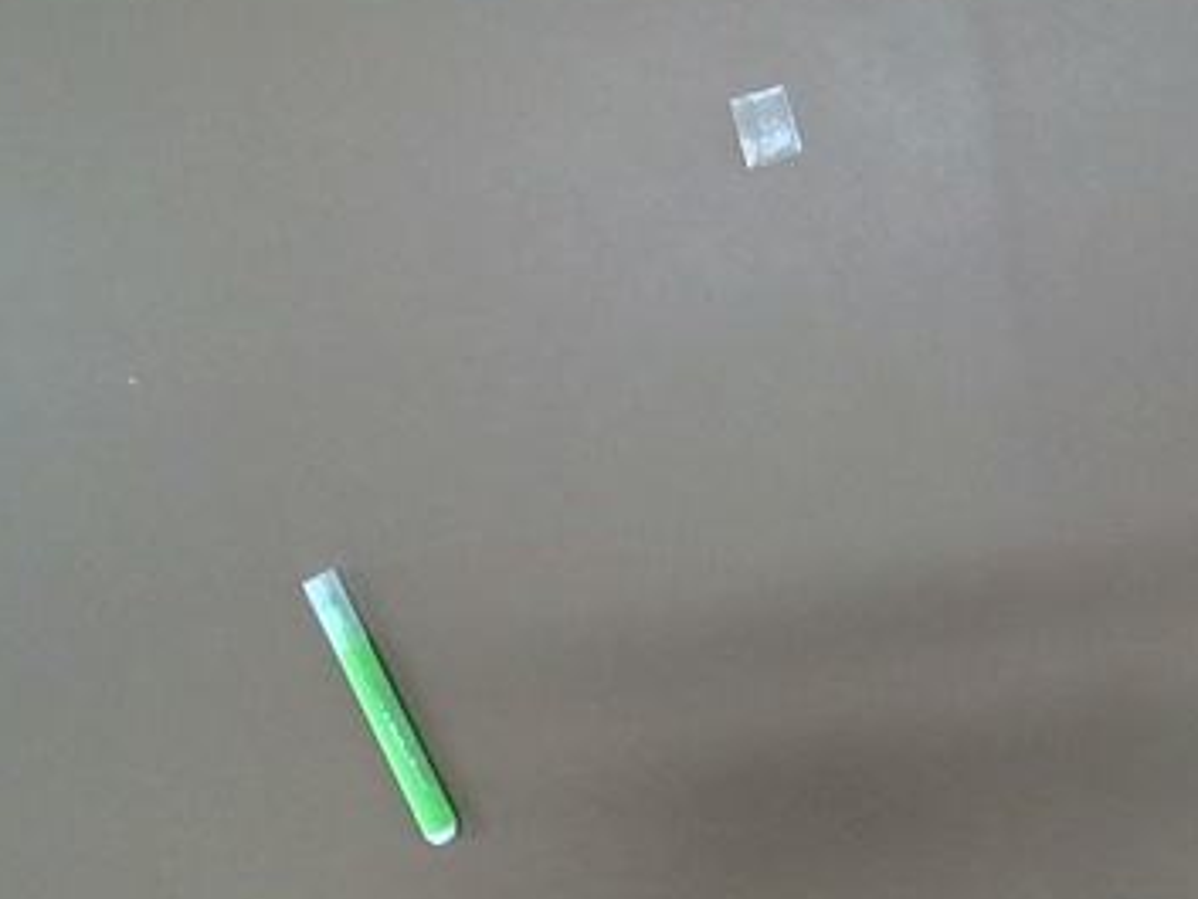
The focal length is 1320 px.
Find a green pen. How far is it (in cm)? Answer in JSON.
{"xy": [354, 649], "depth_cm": 58.3}
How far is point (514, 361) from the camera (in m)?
0.57
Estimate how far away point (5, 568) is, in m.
0.60
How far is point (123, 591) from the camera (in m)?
0.59
